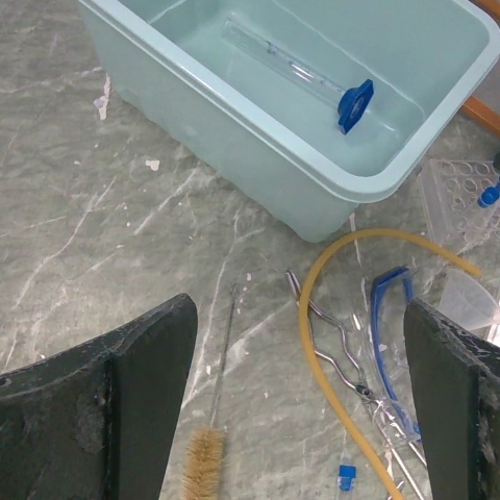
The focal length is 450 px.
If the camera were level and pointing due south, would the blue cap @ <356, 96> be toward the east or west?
west
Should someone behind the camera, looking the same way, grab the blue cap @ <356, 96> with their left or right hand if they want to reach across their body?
left
